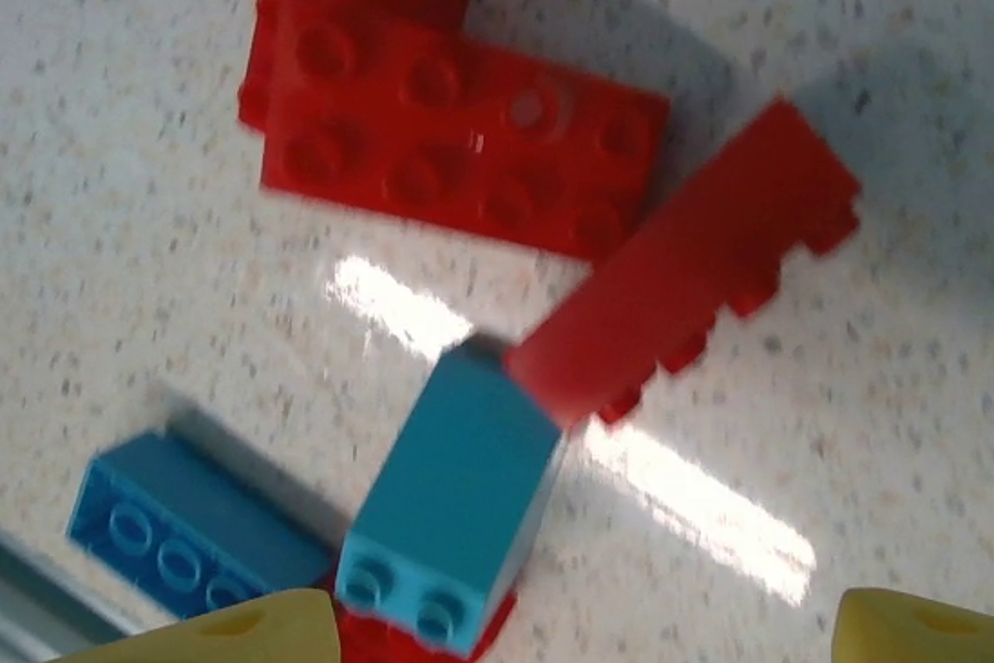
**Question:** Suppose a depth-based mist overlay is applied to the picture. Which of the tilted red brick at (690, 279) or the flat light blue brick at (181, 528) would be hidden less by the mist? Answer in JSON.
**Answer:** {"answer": "the tilted red brick"}

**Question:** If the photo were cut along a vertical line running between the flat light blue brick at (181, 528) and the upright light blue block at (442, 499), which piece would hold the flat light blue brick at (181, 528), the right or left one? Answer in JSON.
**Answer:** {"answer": "left"}

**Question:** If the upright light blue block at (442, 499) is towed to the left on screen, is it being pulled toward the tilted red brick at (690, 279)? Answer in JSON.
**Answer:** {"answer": "no"}

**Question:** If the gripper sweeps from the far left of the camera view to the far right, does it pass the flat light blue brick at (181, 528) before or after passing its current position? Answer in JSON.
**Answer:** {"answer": "before"}

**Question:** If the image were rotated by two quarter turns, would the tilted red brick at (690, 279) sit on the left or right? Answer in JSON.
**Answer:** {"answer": "left"}

